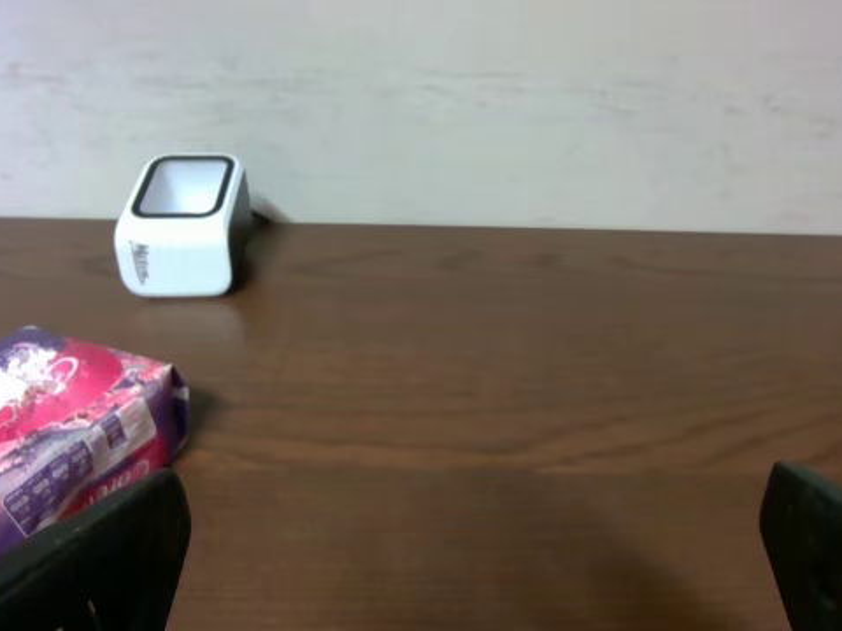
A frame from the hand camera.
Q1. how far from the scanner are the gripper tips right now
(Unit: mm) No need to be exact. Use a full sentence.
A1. The distance separating the scanner from the fingertips is 433 mm.

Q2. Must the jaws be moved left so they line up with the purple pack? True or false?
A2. True.

